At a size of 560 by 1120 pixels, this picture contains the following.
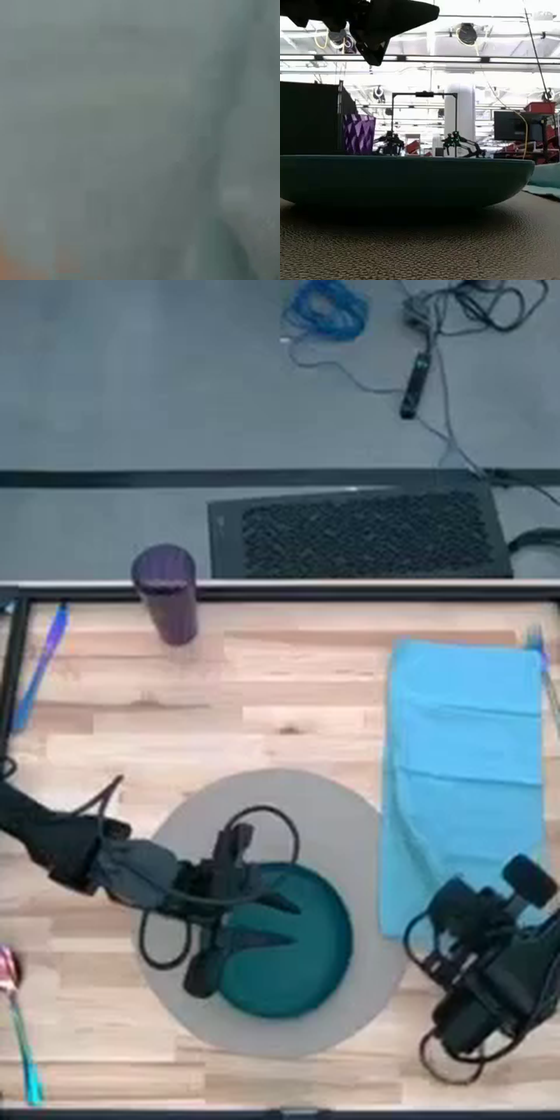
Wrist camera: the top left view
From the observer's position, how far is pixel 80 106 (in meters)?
0.134

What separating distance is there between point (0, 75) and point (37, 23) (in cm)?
1.4

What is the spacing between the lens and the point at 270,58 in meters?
0.138

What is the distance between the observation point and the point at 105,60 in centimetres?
13.5

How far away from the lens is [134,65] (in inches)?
5.34

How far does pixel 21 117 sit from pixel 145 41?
0.104 feet

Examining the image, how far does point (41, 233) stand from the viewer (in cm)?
13.1

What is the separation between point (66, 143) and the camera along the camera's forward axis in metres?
0.133

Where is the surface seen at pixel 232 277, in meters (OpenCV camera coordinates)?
(0.022, 0.033, 0.133)

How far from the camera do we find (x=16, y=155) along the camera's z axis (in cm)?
13.2

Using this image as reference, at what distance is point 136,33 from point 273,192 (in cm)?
4.9

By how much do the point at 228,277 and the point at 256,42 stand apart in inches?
2.27

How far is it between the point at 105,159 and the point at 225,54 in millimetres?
37

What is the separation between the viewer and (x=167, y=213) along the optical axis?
13.3 centimetres

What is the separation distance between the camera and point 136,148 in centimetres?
13.4

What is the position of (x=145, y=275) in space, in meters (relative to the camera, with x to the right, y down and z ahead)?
(0.002, 0.031, 0.132)

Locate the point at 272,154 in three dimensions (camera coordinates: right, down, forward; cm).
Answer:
(3.2, 0.3, 13.6)
